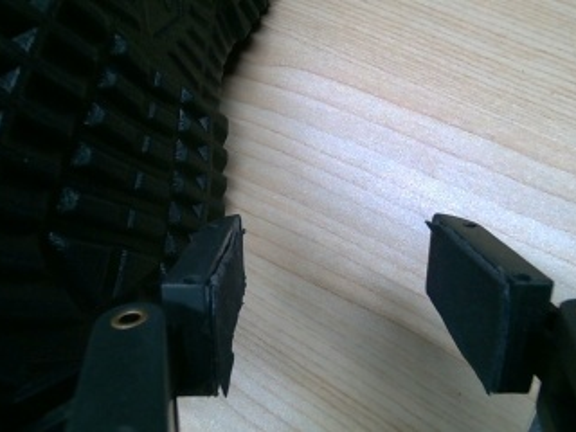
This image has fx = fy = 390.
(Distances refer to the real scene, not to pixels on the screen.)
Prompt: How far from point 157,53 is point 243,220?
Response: 6.1 centimetres.

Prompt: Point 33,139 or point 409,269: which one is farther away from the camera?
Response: Point 409,269.

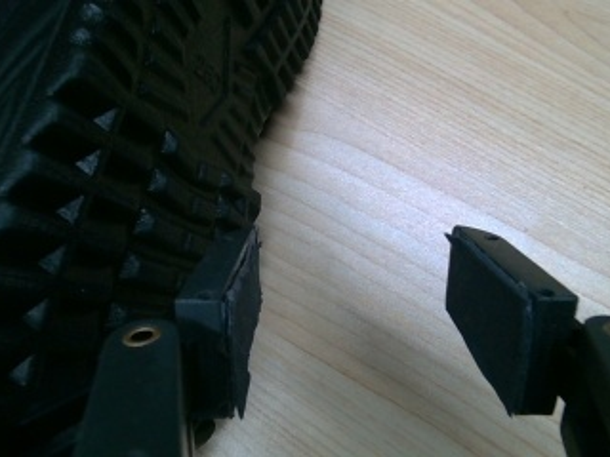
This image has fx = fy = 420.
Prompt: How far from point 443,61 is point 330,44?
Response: 4.9 centimetres.

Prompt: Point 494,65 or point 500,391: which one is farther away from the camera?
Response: Point 494,65.

